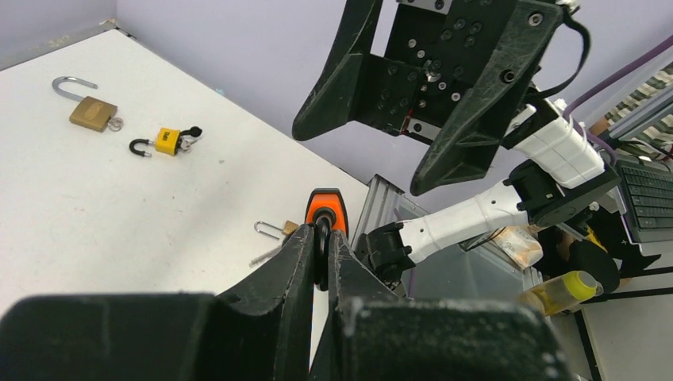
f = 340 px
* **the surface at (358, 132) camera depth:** 83.4 centimeters
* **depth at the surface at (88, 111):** 60.1 centimeters
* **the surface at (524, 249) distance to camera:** 95.7 centimeters
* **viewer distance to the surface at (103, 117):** 60.8 centimeters
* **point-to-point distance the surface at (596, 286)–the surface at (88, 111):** 108.0 centimeters
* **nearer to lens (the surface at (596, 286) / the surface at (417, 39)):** The surface at (417, 39)
